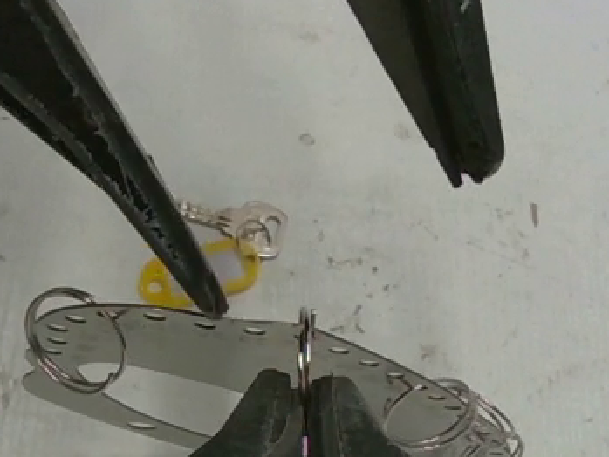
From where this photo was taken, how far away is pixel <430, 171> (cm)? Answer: 35.0 cm
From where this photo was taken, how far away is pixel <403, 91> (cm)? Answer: 15.1 cm
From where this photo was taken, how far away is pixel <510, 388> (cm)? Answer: 30.8 cm
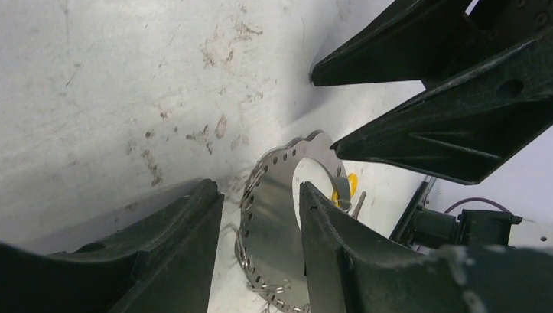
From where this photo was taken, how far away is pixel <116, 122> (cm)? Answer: 11.0 cm
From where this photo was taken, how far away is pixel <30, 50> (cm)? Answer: 8.6 cm
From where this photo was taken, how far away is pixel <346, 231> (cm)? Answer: 8.8 cm
